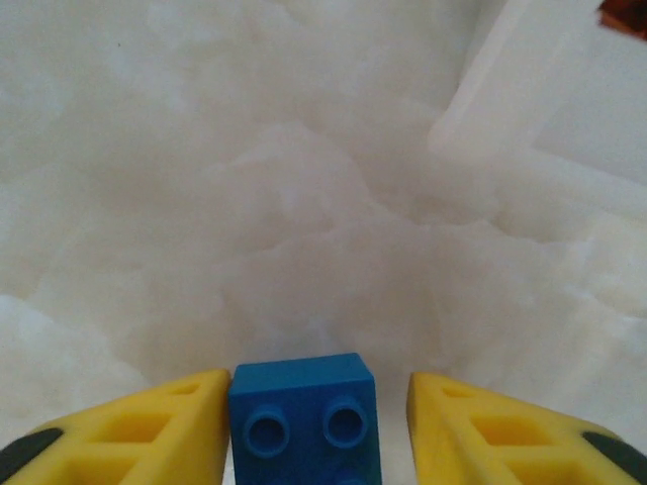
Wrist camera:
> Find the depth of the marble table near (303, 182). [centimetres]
10.3 cm
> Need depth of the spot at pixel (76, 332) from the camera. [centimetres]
9.8 cm
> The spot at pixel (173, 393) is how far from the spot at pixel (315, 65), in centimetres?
8.4 cm
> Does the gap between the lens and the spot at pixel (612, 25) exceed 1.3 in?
Yes
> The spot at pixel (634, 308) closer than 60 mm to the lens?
No
